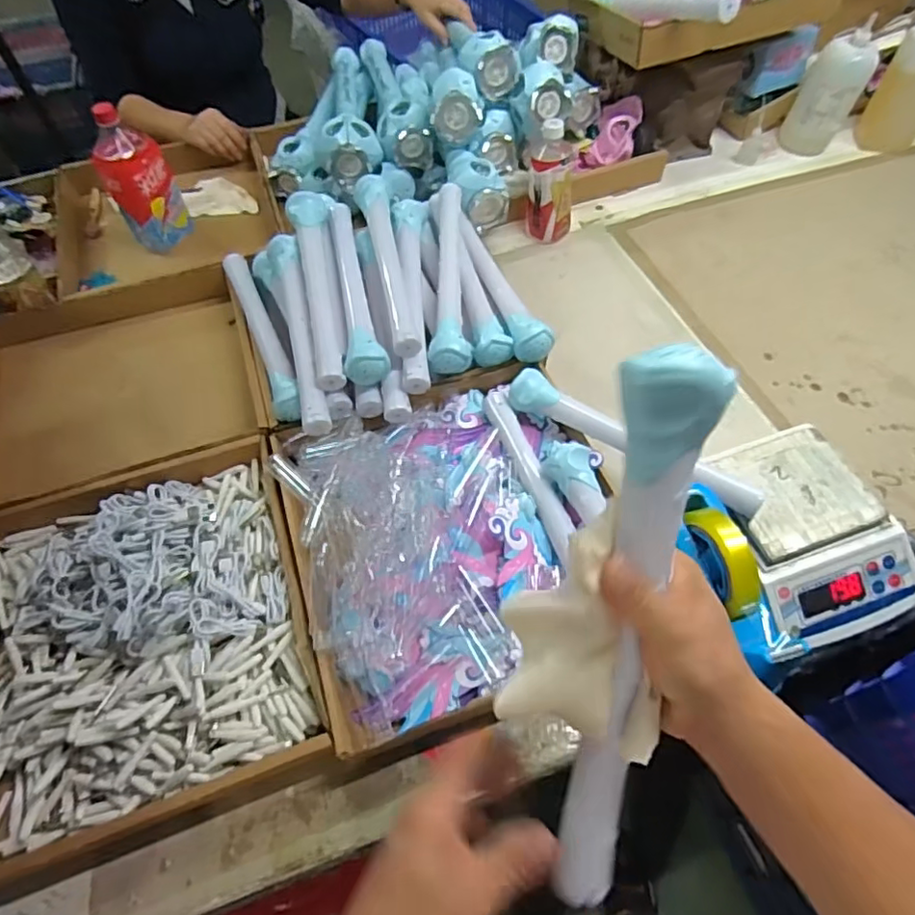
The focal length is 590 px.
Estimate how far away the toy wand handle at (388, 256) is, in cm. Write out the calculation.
Opposite edges: (366, 175), (412, 357)
Real size ≈ 24.8 cm
Size in pixels = √((412 − 366)² + (357 − 175)²) = 188 px
Distance = focal length × real size ÷ size in pixels = 590 × 24.8 ÷ 188 = 77.8 cm
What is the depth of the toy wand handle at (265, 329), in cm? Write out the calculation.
Opposite edges: (235, 253), (294, 422)
Real size ≈ 24.4 cm
Size in pixels = √((294 − 235)² + (422 − 253)²) = 179 px
Distance = focal length × real size ÷ size in pixels = 590 × 24.4 ÷ 179 = 80.4 cm
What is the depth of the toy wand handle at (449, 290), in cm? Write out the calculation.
Opposite edges: (451, 183), (450, 376)
Real size ≈ 26.2 cm
Size in pixels = √((451 − 450)² + (376 − 183)²) = 193 px
Distance = focal length × real size ÷ size in pixels = 590 × 26.2 ÷ 193 = 80.1 cm
